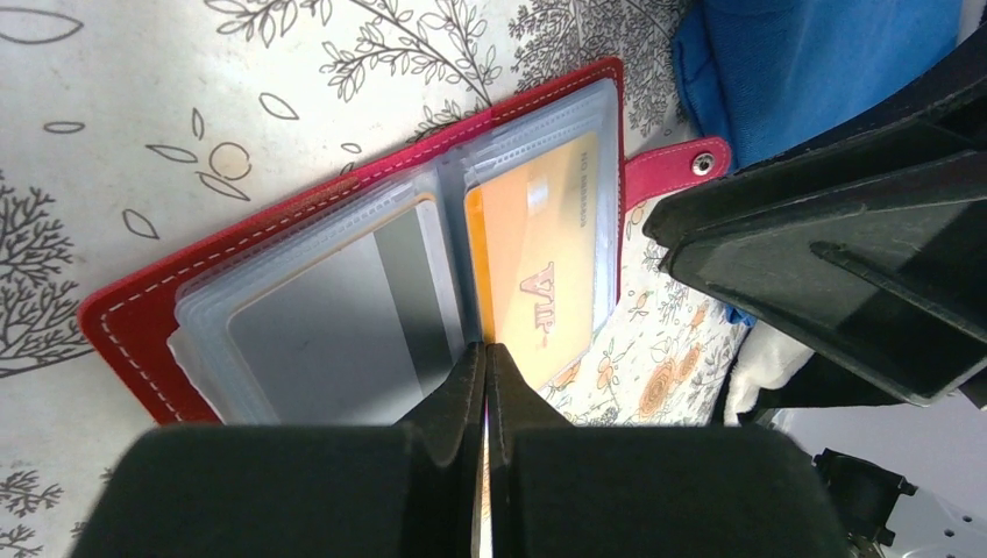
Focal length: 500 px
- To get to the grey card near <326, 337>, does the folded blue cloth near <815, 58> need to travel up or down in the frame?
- down
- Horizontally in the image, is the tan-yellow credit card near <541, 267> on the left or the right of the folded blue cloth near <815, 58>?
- left
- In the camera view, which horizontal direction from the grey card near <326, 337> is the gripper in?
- right
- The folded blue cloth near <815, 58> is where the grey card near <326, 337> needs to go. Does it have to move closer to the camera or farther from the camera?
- farther
